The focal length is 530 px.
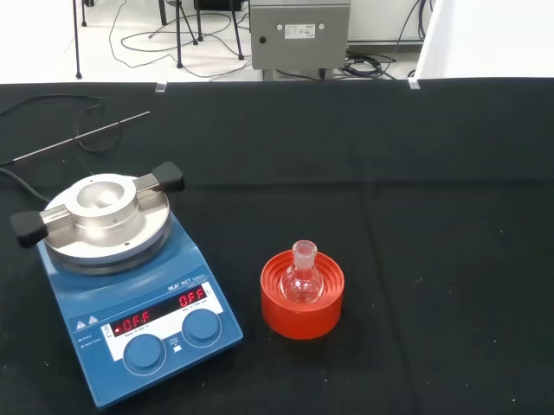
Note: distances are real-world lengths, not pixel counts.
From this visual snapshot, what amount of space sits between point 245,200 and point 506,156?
1.420 feet

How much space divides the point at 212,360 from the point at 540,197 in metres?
0.533

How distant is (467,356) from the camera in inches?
22.70

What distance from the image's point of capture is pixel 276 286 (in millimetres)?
600

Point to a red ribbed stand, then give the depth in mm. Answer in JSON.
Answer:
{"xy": [303, 322], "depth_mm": 573}

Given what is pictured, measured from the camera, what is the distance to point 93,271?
575 millimetres

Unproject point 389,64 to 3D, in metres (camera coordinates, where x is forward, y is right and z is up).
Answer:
(2.757, 0.574, 0.750)

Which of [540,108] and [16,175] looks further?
[540,108]

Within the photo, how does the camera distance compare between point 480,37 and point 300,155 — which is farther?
point 480,37

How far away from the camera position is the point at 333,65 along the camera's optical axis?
2343 mm

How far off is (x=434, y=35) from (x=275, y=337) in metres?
1.642

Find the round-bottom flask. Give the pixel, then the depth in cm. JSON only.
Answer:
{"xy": [303, 279], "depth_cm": 58.4}

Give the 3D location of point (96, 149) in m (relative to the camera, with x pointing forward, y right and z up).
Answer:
(0.869, -0.299, 0.097)

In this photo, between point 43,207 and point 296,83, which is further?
point 296,83

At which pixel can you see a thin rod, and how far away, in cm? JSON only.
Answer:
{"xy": [96, 130], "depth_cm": 91.2}

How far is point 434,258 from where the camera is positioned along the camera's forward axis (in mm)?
686

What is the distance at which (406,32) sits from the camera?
2781 mm

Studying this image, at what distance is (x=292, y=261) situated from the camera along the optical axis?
0.619 meters

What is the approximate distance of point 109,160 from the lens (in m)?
0.847

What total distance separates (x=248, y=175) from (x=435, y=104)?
1.332 feet
